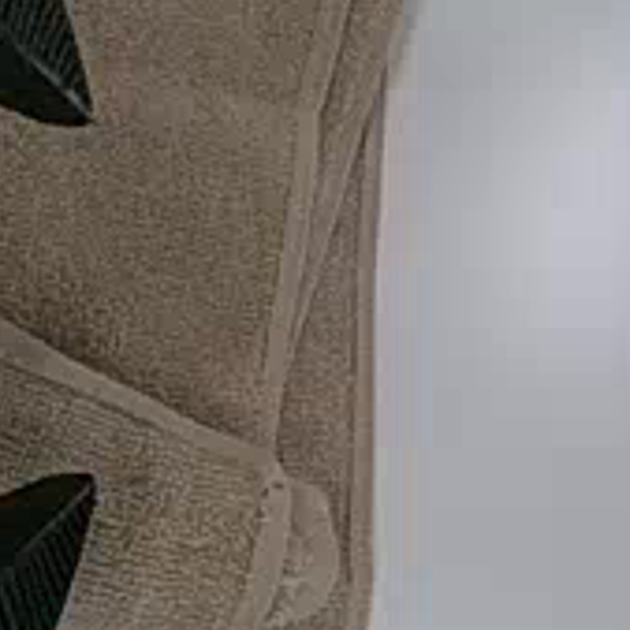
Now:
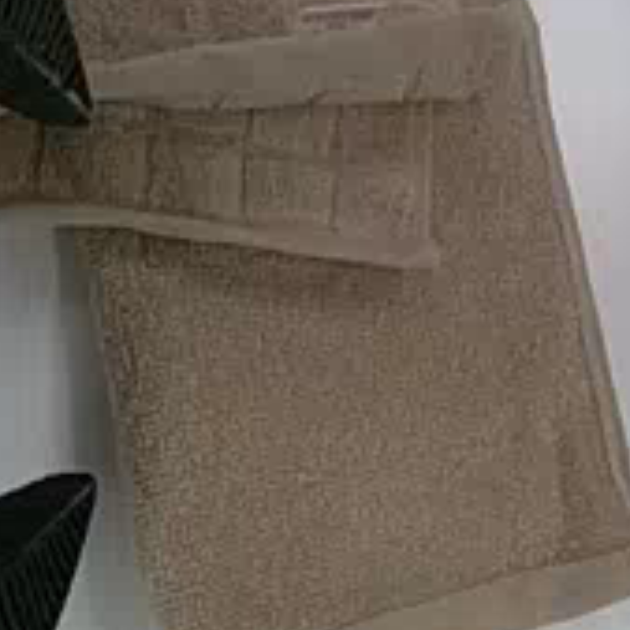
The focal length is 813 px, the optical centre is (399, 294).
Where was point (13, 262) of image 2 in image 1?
out of view
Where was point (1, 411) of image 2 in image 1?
out of view
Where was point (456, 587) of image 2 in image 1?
out of view
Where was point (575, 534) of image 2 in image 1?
out of view
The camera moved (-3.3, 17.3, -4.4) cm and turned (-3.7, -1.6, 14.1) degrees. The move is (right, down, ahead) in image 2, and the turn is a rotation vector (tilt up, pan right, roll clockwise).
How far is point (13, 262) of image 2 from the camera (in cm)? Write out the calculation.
Match in image 1: out of view, so can't triangulate
Depth by eye ≈ 22.2 cm
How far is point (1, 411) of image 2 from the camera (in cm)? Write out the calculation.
Match in image 1: out of view, so can't triangulate
Depth by eye ≈ 21.3 cm
